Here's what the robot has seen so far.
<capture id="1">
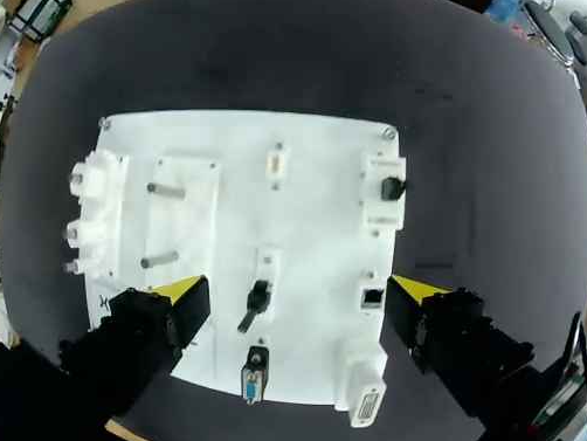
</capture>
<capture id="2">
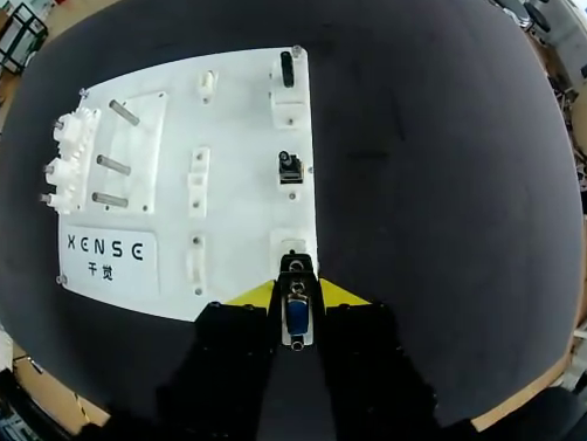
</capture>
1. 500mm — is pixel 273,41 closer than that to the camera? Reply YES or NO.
YES
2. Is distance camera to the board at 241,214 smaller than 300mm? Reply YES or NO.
YES
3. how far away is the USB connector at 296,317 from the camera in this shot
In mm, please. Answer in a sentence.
The USB connector at 296,317 sits about 92mm away.
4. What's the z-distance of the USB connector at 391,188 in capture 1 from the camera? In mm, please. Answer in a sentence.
The camera is 134mm from the USB connector at 391,188 in capture 1.
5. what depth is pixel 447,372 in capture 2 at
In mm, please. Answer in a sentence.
It's about 188mm away.
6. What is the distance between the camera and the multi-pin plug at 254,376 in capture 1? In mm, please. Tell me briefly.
Maybe 142mm.
